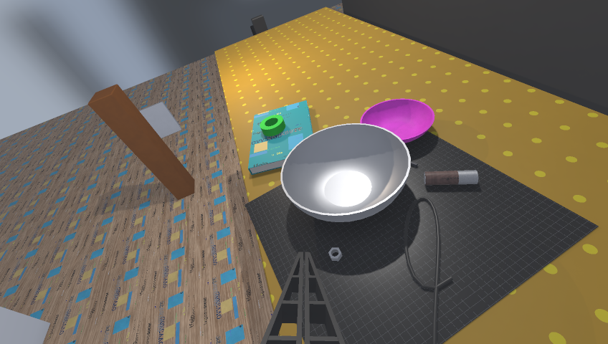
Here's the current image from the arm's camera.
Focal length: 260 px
gripper has to go left to reach the bowl located at (345, 172)?
1. Yes
2. No
Answer: 2
Given the gripper's current pointing direction, how far ahead of the fingertips is the roll of tape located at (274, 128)?
1. 97 centimeters
2. 44 centimeters
3. 20 centimeters
Answer: 2
How far past the fingertips, in the pointing direction, is the nut?
1. 31 centimeters
2. 19 centimeters
3. 50 centimeters
Answer: 2
Move the end effector until it points at the roll of tape — how far in each direction, sideways and vertical?
1. left by 7 centimeters and down by 5 centimeters
2. left by 7 centimeters and up by 5 centimeters
3. right by 7 centimeters and up by 5 centimeters
4. right by 7 centimeters and down by 5 centimeters
Answer: 2
sideways offset the nut vs gripper
1. right by 4 centimeters
2. left by 4 centimeters
Answer: 1
